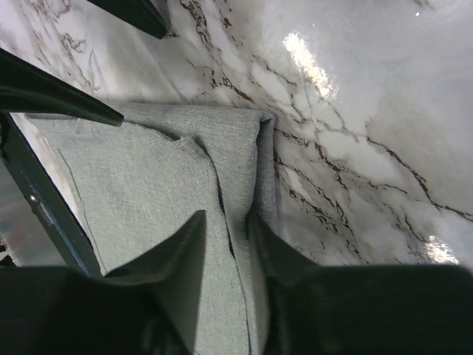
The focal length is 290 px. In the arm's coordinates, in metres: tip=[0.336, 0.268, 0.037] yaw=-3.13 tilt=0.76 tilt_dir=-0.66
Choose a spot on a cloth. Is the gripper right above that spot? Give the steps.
Cloth: pixel (140, 175)
Going straight down, the gripper lands at: (233, 212)
Offset right in the picture ≈ -0.092 m
Offset up in the picture ≈ -0.006 m, ignoring height (the point only appears above the landing spot because of the viewpoint)
Picture right, in the arm's axes = (cos(yaw), sin(yaw)) = (cos(-3.13), sin(-3.13)) = (-1.000, -0.012)
Picture up, in the arm's axes = (-sin(yaw), cos(yaw)) = (0.012, -1.000)
Move = offset right × picture right + offset up × picture up = -0.092 × (-1.000, -0.012) + (-0.006) × (0.012, -1.000) = (0.092, 0.007) m
Goal = tip + move = (0.336, 0.268) + (0.092, 0.007) = (0.428, 0.275) m
Distance to move = √(0.092² + 0.007²) = 0.092 m
Lined up (within 0.02 m)? 0.092 ≥ 0.02, so no
